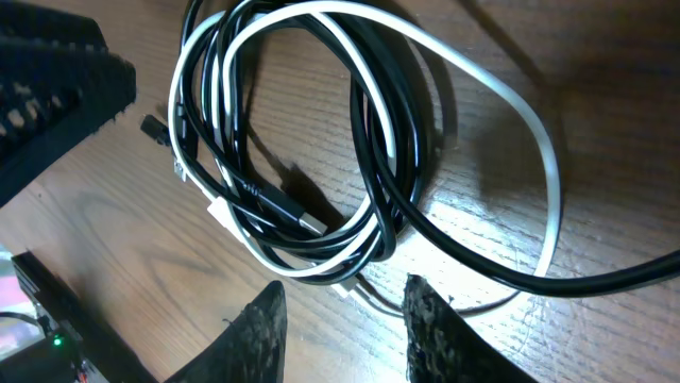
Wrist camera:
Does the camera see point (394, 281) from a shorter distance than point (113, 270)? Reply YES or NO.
YES

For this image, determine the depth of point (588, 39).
around 8.5 cm

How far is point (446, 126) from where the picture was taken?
around 11.0 cm

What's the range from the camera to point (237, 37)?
around 13.2 cm

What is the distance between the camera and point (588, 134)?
around 9.0 cm

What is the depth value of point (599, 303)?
around 10.1 cm

